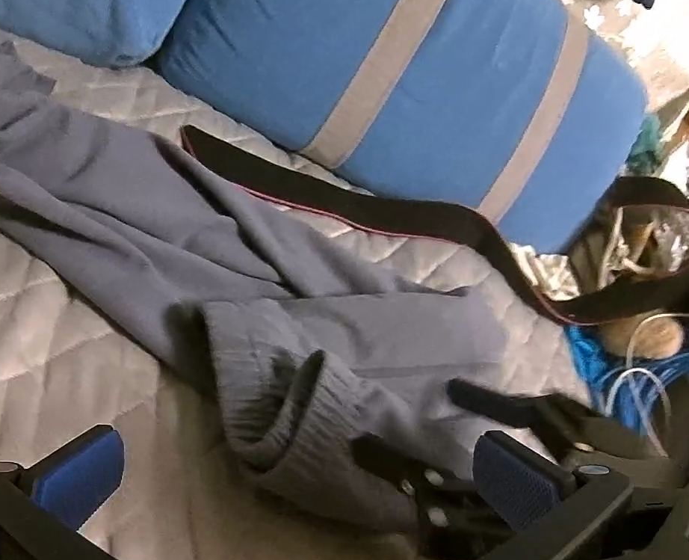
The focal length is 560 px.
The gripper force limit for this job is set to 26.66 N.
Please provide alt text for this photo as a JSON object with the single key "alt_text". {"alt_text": "A grey garment lies on a quilted surface beside a long black band and blue cushions, with dark gripper parts in the foreground."}
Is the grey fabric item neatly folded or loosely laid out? The grey fabric item is loosely laid out and rumpled.
Please tell me whether the surface at (367, 392) or the surface at (128, 56) is farther from the camera. Answer in a sentence. It would be the surface at (128, 56).
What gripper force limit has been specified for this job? The specified gripper force limit is 26.66 N.
Give me the range from the camera to the surface at (94, 72). No need to be exact. Tell me briefly. Estimated at 448 millimeters.
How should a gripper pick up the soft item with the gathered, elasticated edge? Pinch a fabric fold gently and lift slowly.
What's the 3D distance the surface at (94, 72) to the surface at (367, 392)? No need to be exact. Tell me briefly. Roughly 375 millimeters.
Tell which is farther away: the grey garment located at (167, 227) or the surface at (530, 146). Answer in a sentence. The surface at (530, 146) is the more distant one.
